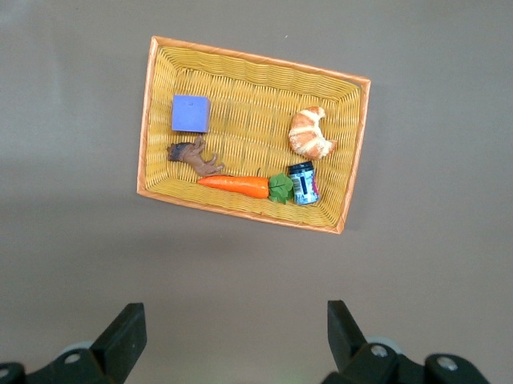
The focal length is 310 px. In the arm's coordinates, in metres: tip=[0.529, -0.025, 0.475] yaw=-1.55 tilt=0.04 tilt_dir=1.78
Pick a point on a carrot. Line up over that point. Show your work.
Carrot: at (250, 186)
Where the gripper would land: (260, 195)
Offset right in the image ~ -0.020 m
Offset up in the image ~ 0.019 m
Image right, in the arm's axes = (cos(yaw), sin(yaw)) = (cos(-1.55), sin(-1.55)) = (0.021, -1.000)
Image up, in the arm's axes = (-sin(yaw), cos(yaw)) = (1.000, 0.021)
Move = offset right * image right + offset up * image up = -0.020 * (0.021, -1.000) + 0.019 * (1.000, 0.021) = (0.019, 0.020) m
Target = tip + move = (0.529, -0.025) + (0.019, 0.020) = (0.548, -0.005) m
Distance to move = sqrt(0.019**2 + 0.020**2) = 0.028 m
Lined up before the move (within 0.02 m)? 0.028 >= 0.02, so no
